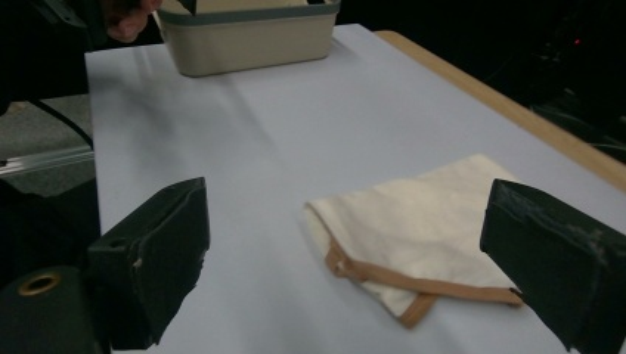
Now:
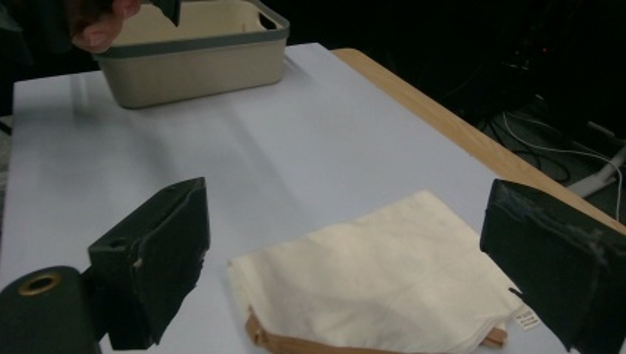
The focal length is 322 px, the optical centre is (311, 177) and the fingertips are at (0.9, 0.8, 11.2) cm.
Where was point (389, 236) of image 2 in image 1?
[449, 191]
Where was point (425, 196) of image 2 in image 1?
[481, 159]
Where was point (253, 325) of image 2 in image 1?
[334, 257]
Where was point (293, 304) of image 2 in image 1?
[369, 241]
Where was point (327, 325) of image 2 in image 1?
[401, 260]
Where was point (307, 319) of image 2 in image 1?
[384, 254]
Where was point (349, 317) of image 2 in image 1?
[421, 255]
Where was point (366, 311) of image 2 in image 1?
[437, 251]
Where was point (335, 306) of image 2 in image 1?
[407, 245]
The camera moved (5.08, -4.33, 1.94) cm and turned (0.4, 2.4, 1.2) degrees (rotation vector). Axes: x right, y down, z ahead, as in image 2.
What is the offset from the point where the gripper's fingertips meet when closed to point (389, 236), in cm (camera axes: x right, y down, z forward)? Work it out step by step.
In image 1: (449, 191)
Lens distortion: small
Corrected for the turn = (449, 191) rotated by (-0.4, -2.4, -1.2) degrees = (434, 190)
Disparity in y = 190 - 236 = -46 px
Pixels from centre = 190 - 177 = 13 px
Depth = (focal length * move down - pixels from centre * move ahead) / disparity = (322 * (-4.33) - 13 * 1.94) / (-46) = (-1394.26 - 25.22) / (-46) = -1419.48 / (-46) = 30.9 cm
Right of the camera = (x - centre x) * depth / focal length = (389 - 311) * 30.9 / 322 = 7.5 cm
Down from the camera = (y - centre y) * depth / focal length = (236 - 177) * 30.9 / 322 = 5.7 cm
From the fingertips = (right, down, depth) - fingertips = (7.5, 5.7, 30.9) - (0.9, 0.8, 11.2) = (6.6, 4.9, 19.7) cm
Between the fingers? no
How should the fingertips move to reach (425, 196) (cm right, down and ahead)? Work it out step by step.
In image 1: (481, 159)
Lens distortion: small
Corrected for the turn = (481, 159) rotated by (-0.4, -2.4, -1.2) degrees = (464, 158)
Disparity in x = 464 - 425 = 39 px
Pixels from centre = 464 - 311 = 153 px
Depth = (focal length * move right - pixels from centre * move ahead) / disparity = (322 * 5.08 - 153 * 1.94) / 39 = (1635.76 - 296.82) / 39 = 1338.94 / 39 = 34.3 cm
Right of the camera = (x - centre x) * depth / focal length = (425 - 311) * 34.3 / 322 = 12.1 cm
Down from the camera = (y - centre y) * depth / focal length = (196 - 177) * 34.3 / 322 = 2.0 cm
From the fingertips = (right, down, depth) - fingertips = (12.1, 2.0, 34.3) - (0.9, 0.8, 11.2) = (11.2, 1.2, 23.1) cm
Between the fingers? no
